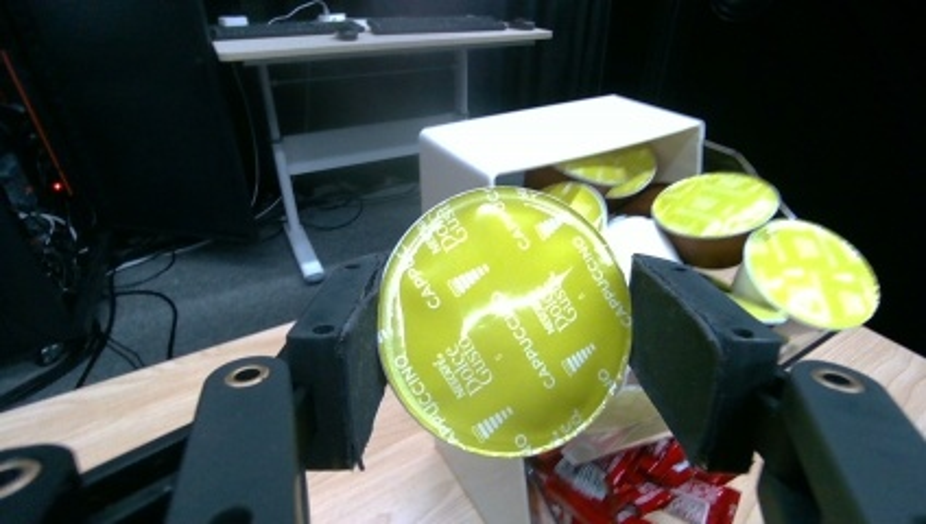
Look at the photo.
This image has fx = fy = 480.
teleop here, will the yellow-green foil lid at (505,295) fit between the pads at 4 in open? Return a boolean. true
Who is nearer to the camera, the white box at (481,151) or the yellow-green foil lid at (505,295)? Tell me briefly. The yellow-green foil lid is the nearer one.
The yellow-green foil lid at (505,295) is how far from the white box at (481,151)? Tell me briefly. Best guess: 5 in.
